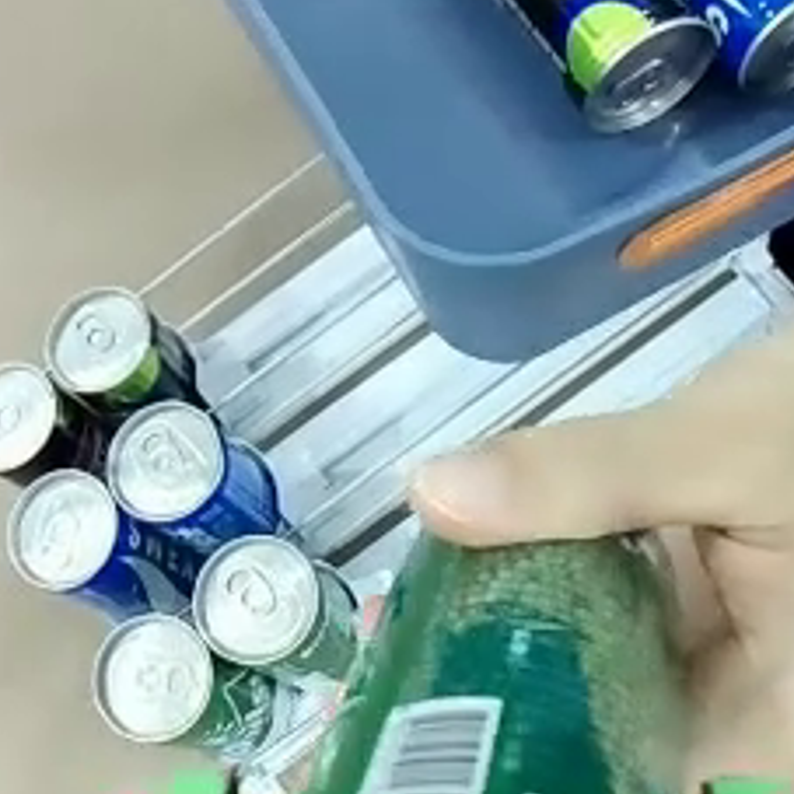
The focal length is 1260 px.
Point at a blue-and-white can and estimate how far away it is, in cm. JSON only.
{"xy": [187, 480], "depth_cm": 51.6}
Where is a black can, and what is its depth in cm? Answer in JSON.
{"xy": [631, 50], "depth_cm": 38.5}
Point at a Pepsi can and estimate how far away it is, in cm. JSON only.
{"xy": [778, 8], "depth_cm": 37.9}
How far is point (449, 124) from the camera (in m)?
0.426
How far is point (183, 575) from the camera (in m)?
0.589
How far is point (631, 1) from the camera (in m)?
0.388
